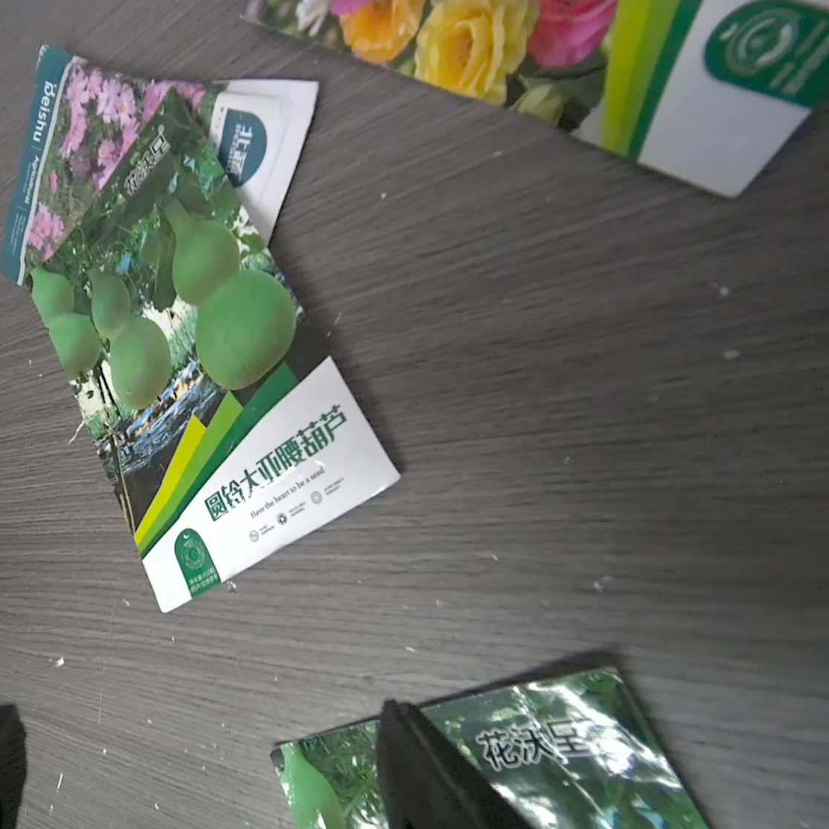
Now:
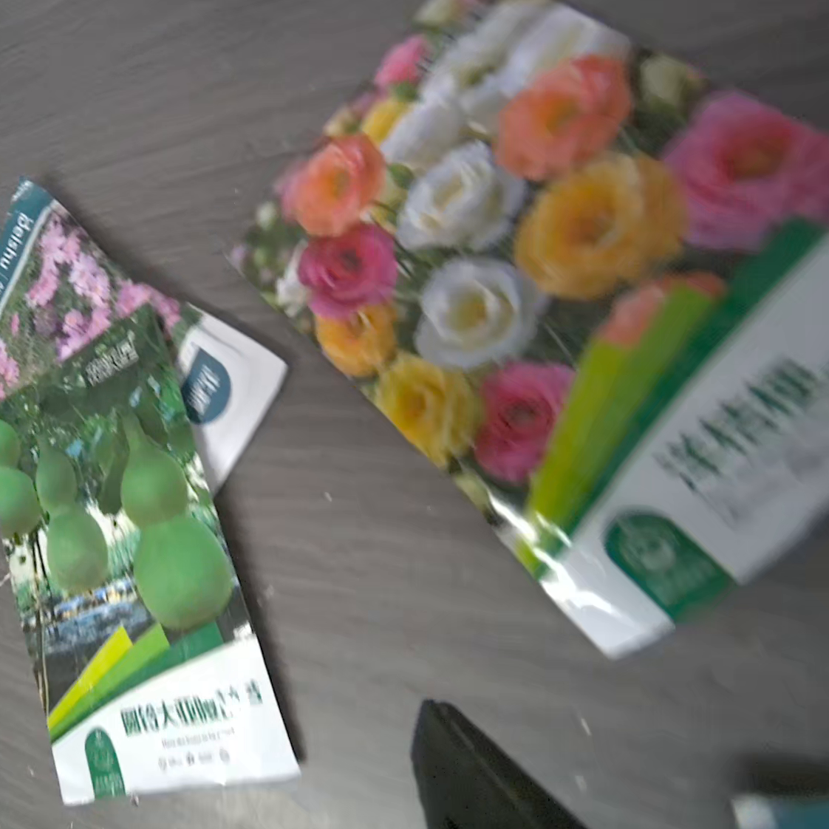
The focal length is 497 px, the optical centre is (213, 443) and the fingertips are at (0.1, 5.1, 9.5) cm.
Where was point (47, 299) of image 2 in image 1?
[79, 142]
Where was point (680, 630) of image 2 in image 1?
[819, 118]
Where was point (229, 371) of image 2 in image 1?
[260, 116]
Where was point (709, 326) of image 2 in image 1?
out of view
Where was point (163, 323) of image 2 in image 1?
[191, 104]
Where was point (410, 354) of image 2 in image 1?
out of view
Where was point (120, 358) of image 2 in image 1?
[154, 156]
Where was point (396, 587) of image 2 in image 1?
[472, 247]
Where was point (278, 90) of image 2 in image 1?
out of view
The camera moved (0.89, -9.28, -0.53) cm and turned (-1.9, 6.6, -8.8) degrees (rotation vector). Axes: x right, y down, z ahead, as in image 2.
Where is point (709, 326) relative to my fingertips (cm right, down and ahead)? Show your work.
In image 1: out of view, so can't triangulate
Depth ≈ 12.5 cm
Right of the camera = (x - centre x) × depth / focal length = (709 - 213) × 12.5 / 497 = 12.5 cm
Down from the camera = (y - centre y) × depth / focal length = (326 - 443) × 12.5 / 497 = -2.9 cm
From the fingertips = (right, down, depth) - fingertips = (12.5, -2.9, 12.5) - (0.1, 5.1, 9.5) = (12.4, -8.0, 3.0) cm
Would the fingertips close on that exact spot? no
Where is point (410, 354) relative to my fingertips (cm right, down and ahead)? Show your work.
In image 1: out of view, so can't triangulate
Depth ≈ 16.0 cm
Right of the camera ≈ 6.4 cm
Down from the camera ≈ -2.7 cm
From the fingertips = (right, down, depth) - fingertips = (6.4, -2.7, 16.0) - (0.1, 5.1, 9.5) = (6.3, -7.8, 6.5) cm
Would the fingertips close on that exact spot? no
